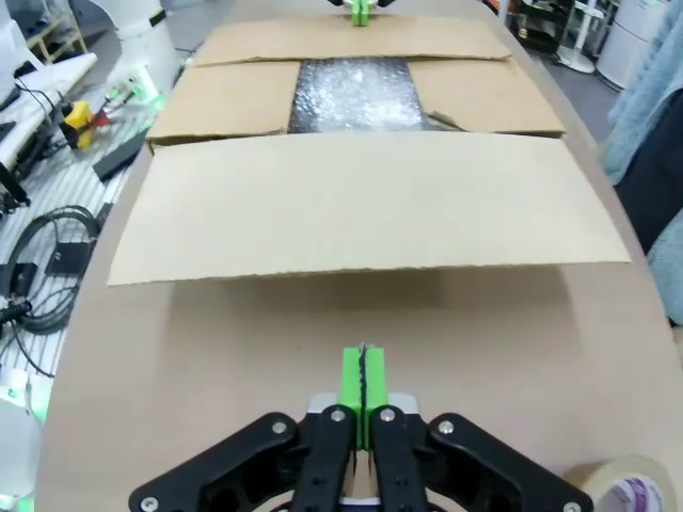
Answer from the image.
Measured from the camera, the point at <334, 58> is 34.2 cm away.
From the point at <68, 235> to the point at <44, 159> it is 26.1 cm.
The distance from the camera to the point at <44, 159> is 62.8 cm.
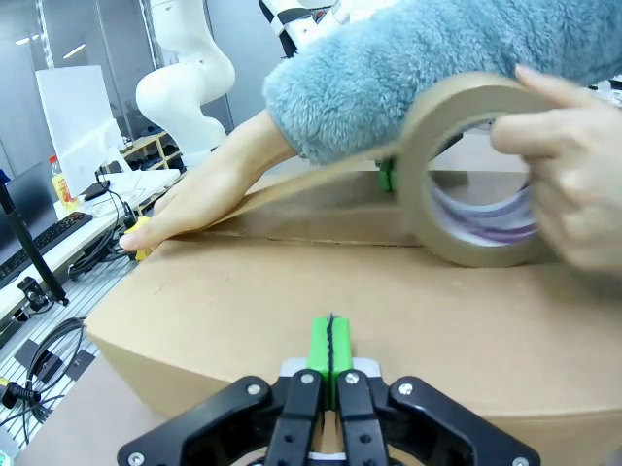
Measured from the camera, the point at <54, 446> is 22.0 cm away.
From the point at <54, 446> to the point at <120, 110> it is 326.1 cm.
The distance from the camera to the point at <546, 229> is 15.1 cm.
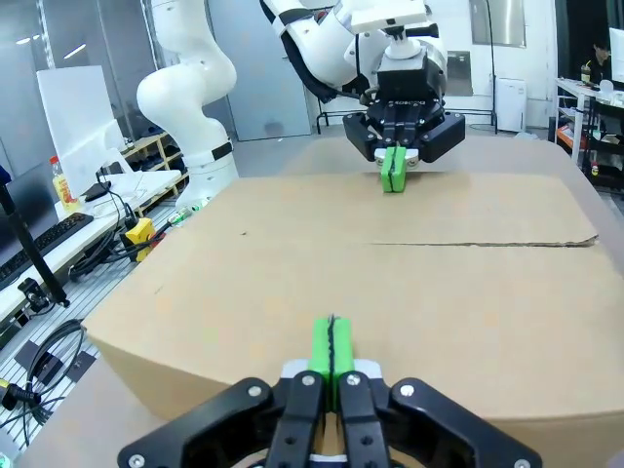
Measured from the camera, the point at <442, 346> is 15.5 cm away.
From the point at <158, 203> to the point at <365, 349> it is 107.5 cm.
The distance from the camera to the point at <365, 349> is 16.3 cm.
